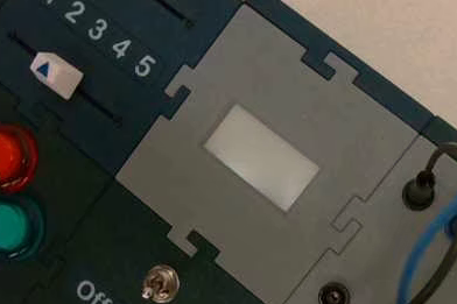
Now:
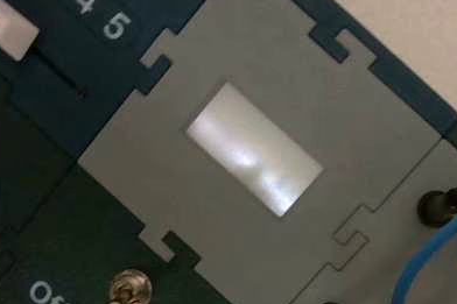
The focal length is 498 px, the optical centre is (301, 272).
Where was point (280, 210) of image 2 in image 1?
[285, 205]
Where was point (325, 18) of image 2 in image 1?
[314, 44]
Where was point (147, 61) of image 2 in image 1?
[170, 91]
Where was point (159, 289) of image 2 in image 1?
[184, 280]
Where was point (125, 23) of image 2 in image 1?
[151, 63]
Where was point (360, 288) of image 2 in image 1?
[358, 268]
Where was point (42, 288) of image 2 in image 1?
[87, 286]
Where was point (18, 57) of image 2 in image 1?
[67, 97]
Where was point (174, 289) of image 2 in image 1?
[197, 280]
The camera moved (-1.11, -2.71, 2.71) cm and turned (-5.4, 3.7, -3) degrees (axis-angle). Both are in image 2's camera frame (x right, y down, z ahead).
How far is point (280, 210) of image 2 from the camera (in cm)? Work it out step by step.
In image 1: (285, 205)
Lens distortion: small
With the camera's turn undone = (285, 205) rotated by (5.4, -3.7, 3) degrees = (257, 154)
Parallax in y = 154 - 210 = -56 px
Pixels from centre = 154 - 272 = -118 px
Depth = (focal length * move down - pixels from centre * move ahead) / parallax = (498 * (-2.71) - (-118) * 2.71) / (-56) = (-1349.58 - (-319.78)) / (-56) = -1029.8 / (-56) = 18.4 cm
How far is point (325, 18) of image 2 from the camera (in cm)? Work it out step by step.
In image 1: (314, 44)
Lens distortion: small
With the camera's turn undone = (314, 44) rotated by (5.4, -3.7, 3) degrees = (295, -15)
Parallax in y = -15 - 18 = -33 px
Pixels from centre = -15 - 272 = -287 px
Depth = (focal length * move down - pixels from centre * move ahead) / parallax = (498 * (-2.71) - (-287) * 2.71) / (-33) = (-1349.58 - (-777.77)) / (-33) = -571.81 / (-33) = 17.3 cm
